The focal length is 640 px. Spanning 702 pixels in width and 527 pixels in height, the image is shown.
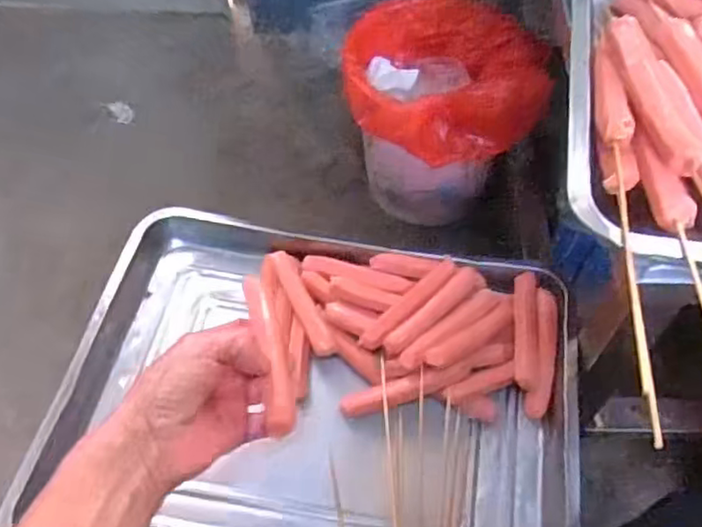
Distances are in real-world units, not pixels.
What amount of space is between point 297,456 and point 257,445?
36mm

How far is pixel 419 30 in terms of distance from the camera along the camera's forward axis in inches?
34.01

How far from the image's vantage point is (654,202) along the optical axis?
33.4cm

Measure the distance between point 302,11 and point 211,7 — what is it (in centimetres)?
23.9

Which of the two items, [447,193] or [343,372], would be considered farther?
[447,193]

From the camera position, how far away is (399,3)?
0.858 m

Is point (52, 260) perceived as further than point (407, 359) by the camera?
Yes

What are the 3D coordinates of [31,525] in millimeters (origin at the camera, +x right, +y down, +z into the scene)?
(-160, 132, 335)

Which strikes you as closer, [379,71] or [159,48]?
[379,71]

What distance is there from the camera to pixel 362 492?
54.5 cm

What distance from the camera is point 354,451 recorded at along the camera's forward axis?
562 millimetres

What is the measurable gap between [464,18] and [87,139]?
2.196 ft

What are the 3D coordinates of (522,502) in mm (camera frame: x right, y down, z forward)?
(142, 198, 532)

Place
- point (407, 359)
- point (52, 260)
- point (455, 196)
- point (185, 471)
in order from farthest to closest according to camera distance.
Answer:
1. point (52, 260)
2. point (455, 196)
3. point (407, 359)
4. point (185, 471)

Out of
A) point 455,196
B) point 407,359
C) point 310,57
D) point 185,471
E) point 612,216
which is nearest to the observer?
point 612,216

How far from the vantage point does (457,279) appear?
0.591 metres

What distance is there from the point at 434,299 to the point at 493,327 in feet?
0.194

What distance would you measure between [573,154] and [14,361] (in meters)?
0.871

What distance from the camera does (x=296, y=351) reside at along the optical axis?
0.597 meters

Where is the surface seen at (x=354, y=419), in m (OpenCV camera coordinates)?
(0.003, 0.137, 0.570)

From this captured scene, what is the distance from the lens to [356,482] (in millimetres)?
550

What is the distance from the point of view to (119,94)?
1130 mm

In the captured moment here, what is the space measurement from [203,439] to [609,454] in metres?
0.553
